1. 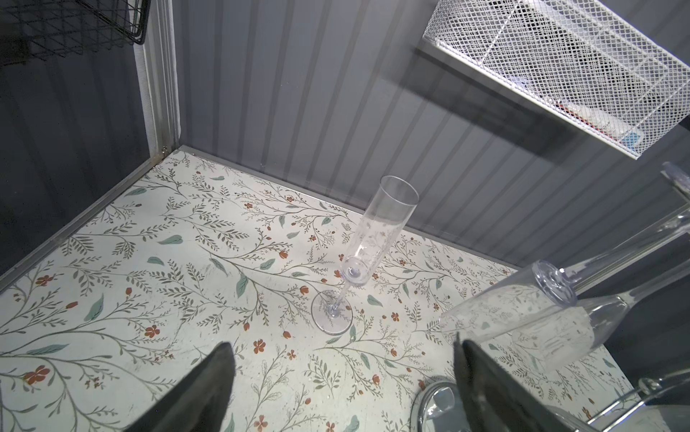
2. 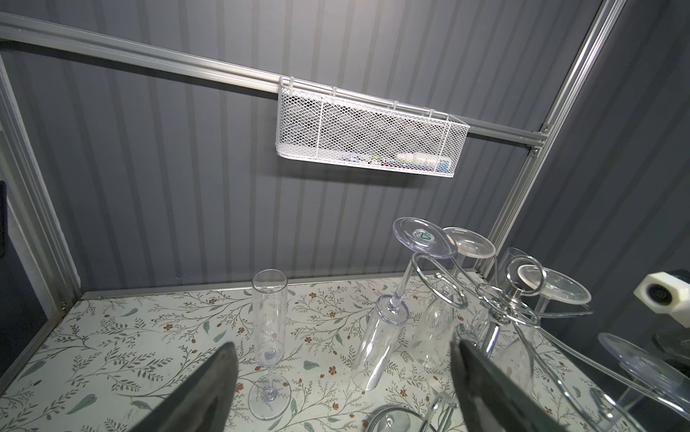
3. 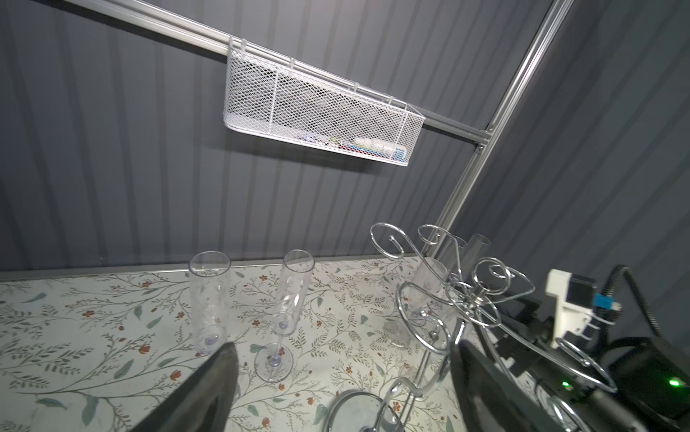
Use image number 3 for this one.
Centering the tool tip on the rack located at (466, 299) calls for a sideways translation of 128 mm right.
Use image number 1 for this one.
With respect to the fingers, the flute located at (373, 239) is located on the right.
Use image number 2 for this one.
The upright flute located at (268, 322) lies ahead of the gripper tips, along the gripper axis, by 173 mm.
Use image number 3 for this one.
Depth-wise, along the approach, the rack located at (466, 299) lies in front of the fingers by 125 mm.
